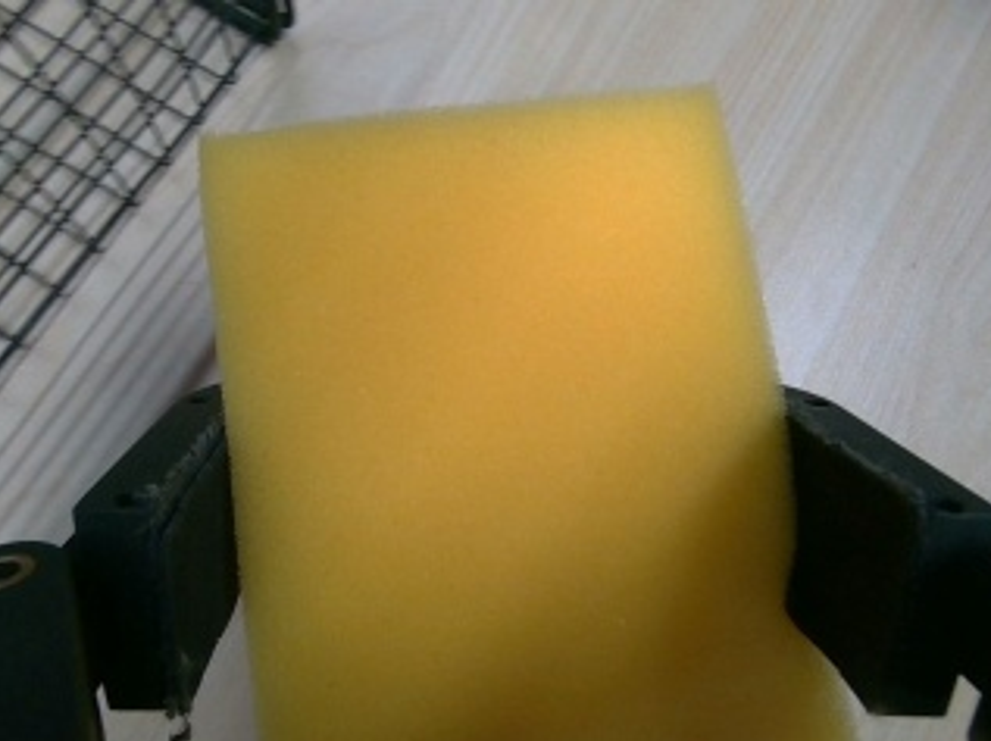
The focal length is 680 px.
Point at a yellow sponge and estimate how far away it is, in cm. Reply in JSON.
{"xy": [504, 411], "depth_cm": 7.9}
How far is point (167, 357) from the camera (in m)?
0.154
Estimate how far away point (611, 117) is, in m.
0.083
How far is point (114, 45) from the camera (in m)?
0.152
